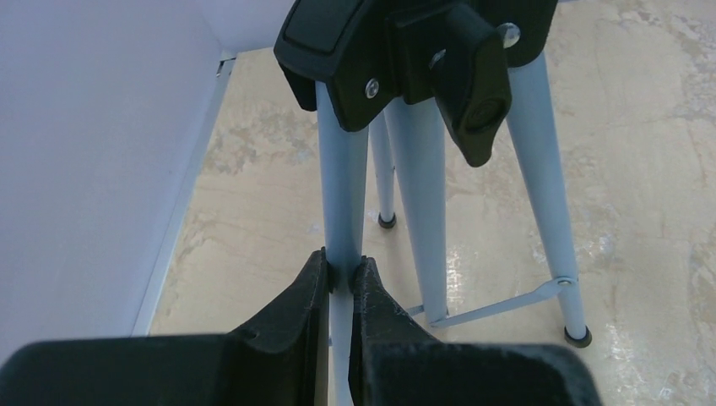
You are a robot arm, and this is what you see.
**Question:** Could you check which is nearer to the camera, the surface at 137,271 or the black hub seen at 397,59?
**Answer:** the black hub seen at 397,59

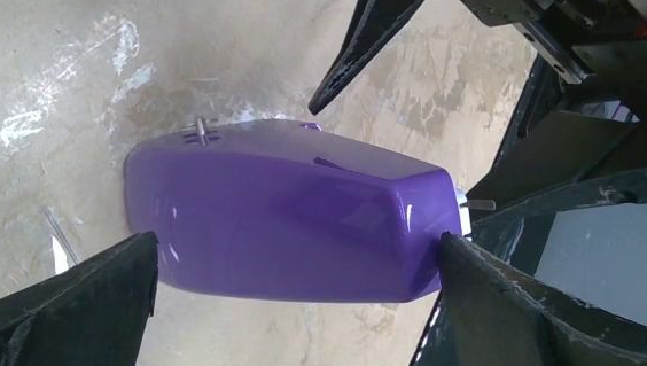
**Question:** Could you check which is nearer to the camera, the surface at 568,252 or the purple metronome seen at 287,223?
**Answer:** the purple metronome seen at 287,223

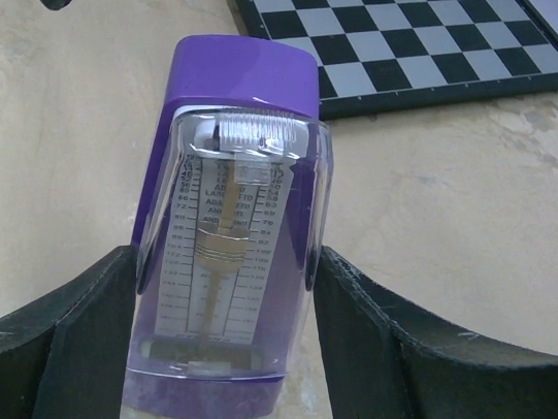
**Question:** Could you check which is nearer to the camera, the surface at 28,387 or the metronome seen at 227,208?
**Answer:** the surface at 28,387

